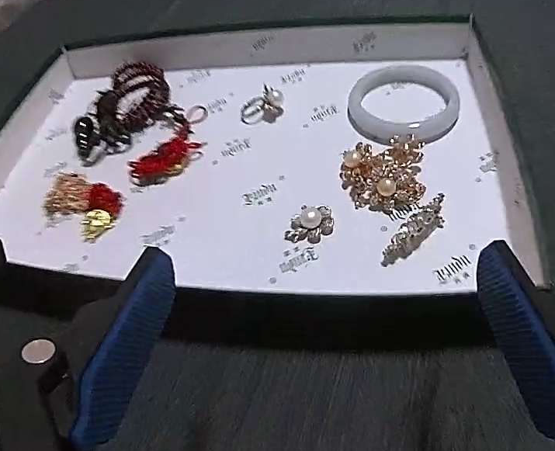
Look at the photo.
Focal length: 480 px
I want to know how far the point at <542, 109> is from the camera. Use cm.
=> Its depth is about 26.8 cm.
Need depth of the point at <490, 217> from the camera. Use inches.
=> 8.7 in, roughly.
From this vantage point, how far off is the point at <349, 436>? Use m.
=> 0.173 m, roughly.
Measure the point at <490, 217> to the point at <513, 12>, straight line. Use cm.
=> 25.5 cm
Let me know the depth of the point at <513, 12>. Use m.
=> It's 0.359 m away.
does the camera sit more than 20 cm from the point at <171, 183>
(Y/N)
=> Y
